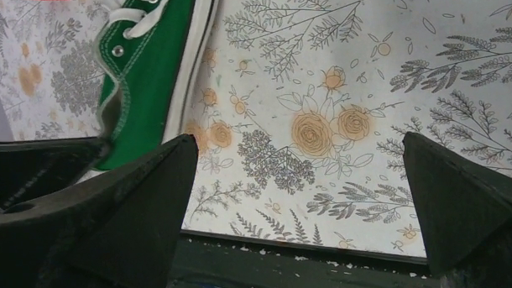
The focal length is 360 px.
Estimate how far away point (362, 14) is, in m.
0.264
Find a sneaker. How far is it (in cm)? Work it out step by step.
Pixel: (153, 36)
Opposite edges: (109, 18), (204, 43)
Apparent span = √((204 − 109)² + (43 − 18)²) = 98 px
True span ≈ 7.8 cm
Depth = focal length × true span / apparent span = 360 × 7.8 / 98 = 28.7 cm
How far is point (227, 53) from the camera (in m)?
0.337
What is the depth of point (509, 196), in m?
0.081
